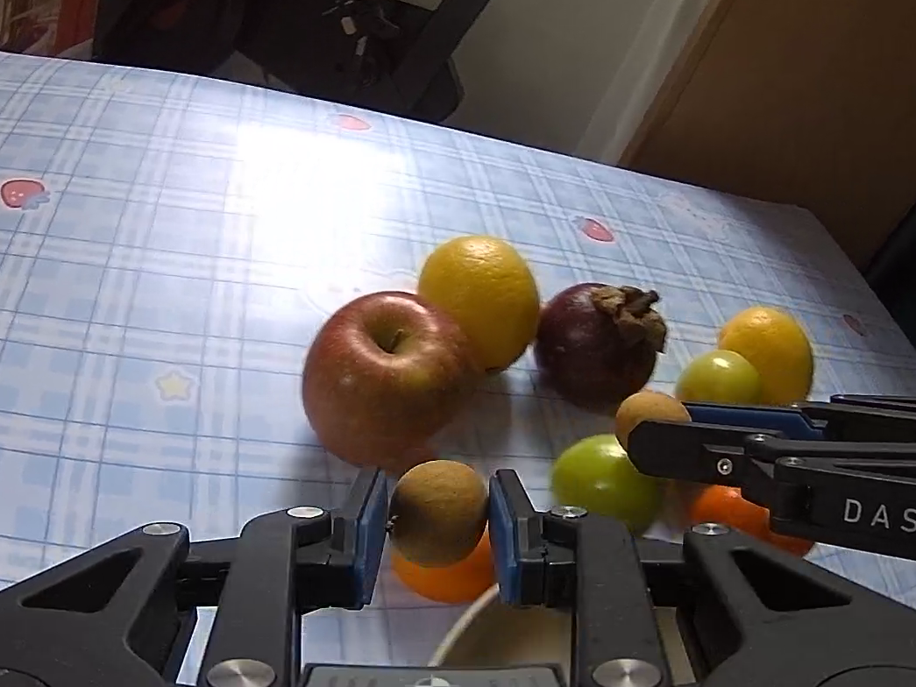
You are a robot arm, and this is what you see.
The translation of the small brown longan at <439, 511> that puts it where the dark mangosteen at <597, 343> is, in camera coordinates, is 0.065m right, 0.032m up and 0.142m forward.
Horizontal move in the image needed to bring the red apple to the dark mangosteen: right.
Pushing the red apple to the small brown longan moves it, in depth from the camera, closer
The red apple is the target; the vertical direction the small brown longan needs to travel in the image is up.
